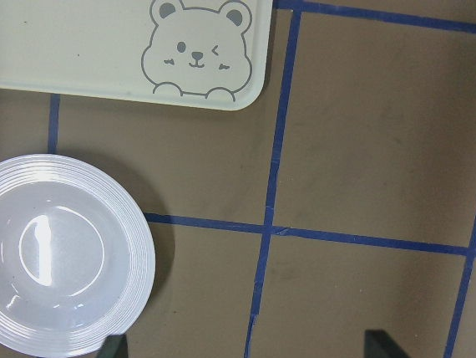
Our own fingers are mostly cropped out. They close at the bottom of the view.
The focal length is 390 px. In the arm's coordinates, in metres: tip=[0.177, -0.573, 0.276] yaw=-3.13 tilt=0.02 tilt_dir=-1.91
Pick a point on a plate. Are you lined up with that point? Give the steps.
Plate: at (50, 255)
Where the gripper would land: (224, 229)
Error right in the image ~ -0.195 m
Error up in the image ~ -0.024 m
Image right, in the arm's axes = (cos(yaw), sin(yaw)) = (cos(-3.13), sin(-3.13)) = (-1.000, -0.012)
Image up, in the arm's axes = (-sin(yaw), cos(yaw)) = (0.012, -1.000)
Move = error right * image right + error up * image up = -0.195 * (-1.000, -0.012) + (-0.024) * (0.012, -1.000) = (0.195, 0.026) m
Goal = tip + move = (0.177, -0.573) + (0.195, 0.026) = (0.372, -0.547) m
Distance to move = sqrt(0.195**2 + 0.026**2) = 0.197 m
Lined up (within 0.02 m)? 0.197 >= 0.02, so no
